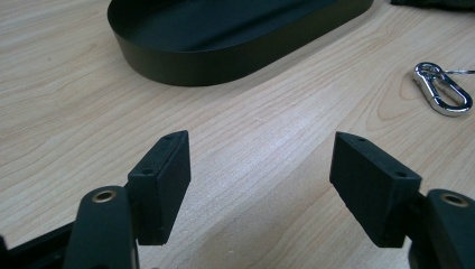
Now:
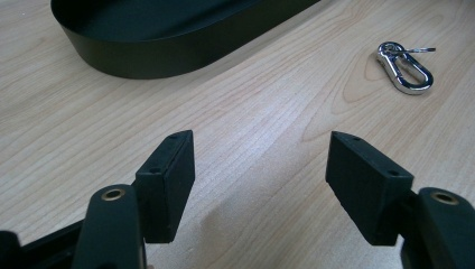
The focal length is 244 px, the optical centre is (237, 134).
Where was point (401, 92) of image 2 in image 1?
[438, 113]
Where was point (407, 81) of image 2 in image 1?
[444, 102]
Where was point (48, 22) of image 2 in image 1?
[98, 29]
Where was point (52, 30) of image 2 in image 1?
[101, 37]
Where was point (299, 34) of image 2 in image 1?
[334, 50]
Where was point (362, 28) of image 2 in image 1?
[397, 47]
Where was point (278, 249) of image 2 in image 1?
[314, 258]
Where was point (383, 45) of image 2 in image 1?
[420, 65]
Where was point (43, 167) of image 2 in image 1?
[95, 163]
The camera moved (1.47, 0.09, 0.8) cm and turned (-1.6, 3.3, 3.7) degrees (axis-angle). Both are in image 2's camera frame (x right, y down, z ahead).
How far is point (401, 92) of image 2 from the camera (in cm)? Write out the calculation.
In image 1: (438, 113)
Lens distortion: small
Corrected for the turn = (438, 113) rotated by (1.6, -3.3, -3.7) degrees = (414, 95)
Parallax in x = 414 - 401 = 13 px
Pixels from centre = 414 - 237 = 177 px
Depth = (focal length × move right - pixels from centre × move ahead) / parallax = (244 × 1.47 - 177 × 0.8) / 13 = (358.68 - 141.6) / 13 = 217.08 / 13 = 16.7 cm
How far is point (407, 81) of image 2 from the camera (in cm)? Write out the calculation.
In image 1: (444, 102)
Lens distortion: small
Corrected for the turn = (444, 102) rotated by (1.6, -3.3, -3.7) degrees = (419, 84)
Parallax in x = 419 - 407 = 12 px
Pixels from centre = 419 - 237 = 182 px
Depth = (focal length × move right - pixels from centre × move ahead) / parallax = (244 × 1.47 - 182 × 0.8) / 12 = (358.68 - 145.6) / 12 = 213.08 / 12 = 17.8 cm
